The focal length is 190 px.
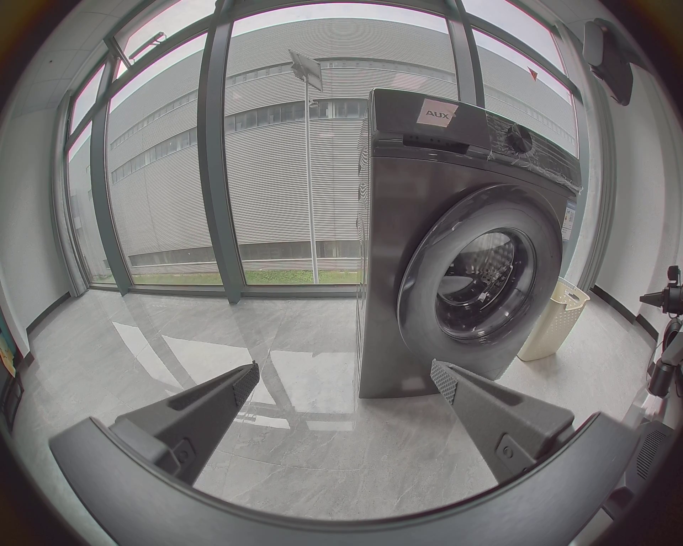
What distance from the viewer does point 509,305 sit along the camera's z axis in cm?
40.0

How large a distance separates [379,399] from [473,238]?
59.1 centimetres

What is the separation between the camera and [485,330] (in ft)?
1.389

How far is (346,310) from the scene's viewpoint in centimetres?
106.0

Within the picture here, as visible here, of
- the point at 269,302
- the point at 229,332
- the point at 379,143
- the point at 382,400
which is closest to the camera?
the point at 379,143

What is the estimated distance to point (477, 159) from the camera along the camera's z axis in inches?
9.62

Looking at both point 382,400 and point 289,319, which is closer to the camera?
point 382,400

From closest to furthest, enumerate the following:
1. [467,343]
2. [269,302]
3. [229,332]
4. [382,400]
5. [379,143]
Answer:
[379,143]
[467,343]
[382,400]
[229,332]
[269,302]

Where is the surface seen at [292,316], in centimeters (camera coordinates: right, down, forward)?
(-27.4, 25.0, 101.2)

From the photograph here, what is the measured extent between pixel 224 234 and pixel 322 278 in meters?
0.671

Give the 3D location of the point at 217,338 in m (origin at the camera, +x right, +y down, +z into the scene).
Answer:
(-0.651, 0.345, 0.829)

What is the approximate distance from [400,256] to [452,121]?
25.7cm

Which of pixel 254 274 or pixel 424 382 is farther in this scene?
pixel 254 274

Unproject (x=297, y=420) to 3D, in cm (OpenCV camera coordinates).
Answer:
(-14.5, 48.9, 50.0)

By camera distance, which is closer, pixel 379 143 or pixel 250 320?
pixel 379 143

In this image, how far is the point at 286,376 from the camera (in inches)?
26.07

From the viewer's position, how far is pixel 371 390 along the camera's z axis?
537 millimetres

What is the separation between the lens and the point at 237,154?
874 mm

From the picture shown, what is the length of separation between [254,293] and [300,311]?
1.256ft

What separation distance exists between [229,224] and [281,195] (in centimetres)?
37.6

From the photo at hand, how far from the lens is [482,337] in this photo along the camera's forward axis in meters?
0.433

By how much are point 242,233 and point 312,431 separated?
1.114 metres

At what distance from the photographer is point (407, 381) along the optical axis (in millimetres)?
510
